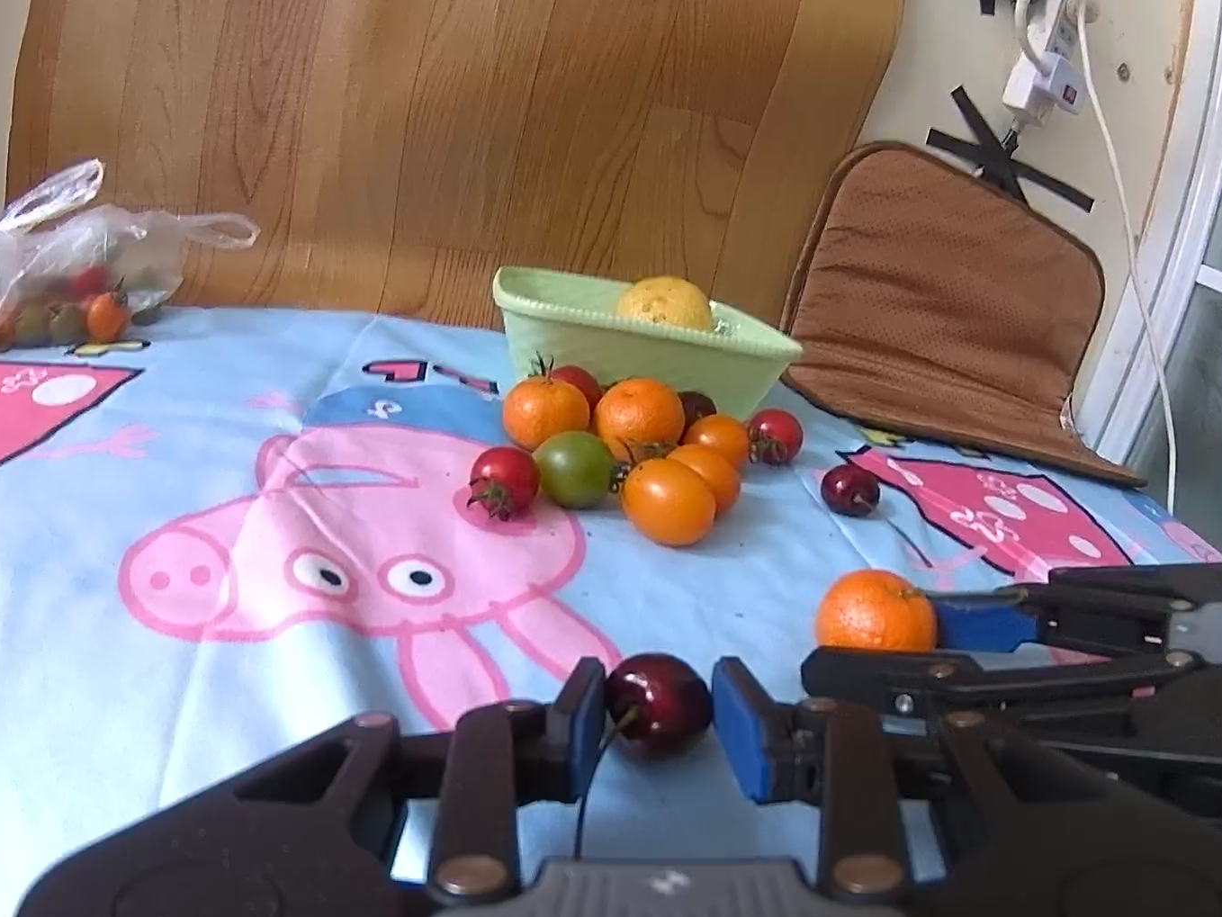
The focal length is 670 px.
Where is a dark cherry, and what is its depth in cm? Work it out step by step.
Location: (658, 703)
Opposite edges: (622, 662), (691, 742)
Size in the image = sqrt((691 - 622)^2 + (742 - 662)^2) = 106 px
Real size ≈ 2.4 cm
Distance from the camera = focal length * real size / size in the image = 670 * 2.4 / 106 = 15.2 cm
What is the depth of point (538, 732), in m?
0.107
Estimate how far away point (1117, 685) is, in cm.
12.5
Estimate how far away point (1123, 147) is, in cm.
53.4
